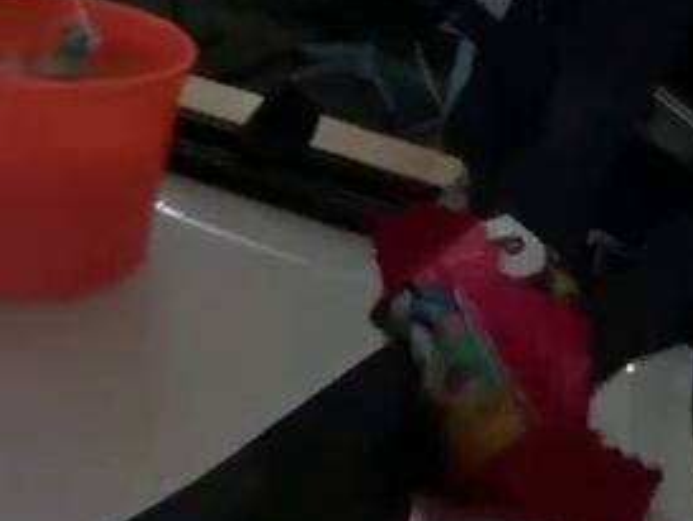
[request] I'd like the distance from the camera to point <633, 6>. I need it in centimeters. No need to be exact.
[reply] 13
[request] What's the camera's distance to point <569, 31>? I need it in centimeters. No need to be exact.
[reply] 13
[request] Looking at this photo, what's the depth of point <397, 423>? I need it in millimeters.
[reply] 89
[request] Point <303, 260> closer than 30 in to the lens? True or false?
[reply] true
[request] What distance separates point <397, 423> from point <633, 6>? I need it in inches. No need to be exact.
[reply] 3
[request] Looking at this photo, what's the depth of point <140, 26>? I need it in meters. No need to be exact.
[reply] 0.46
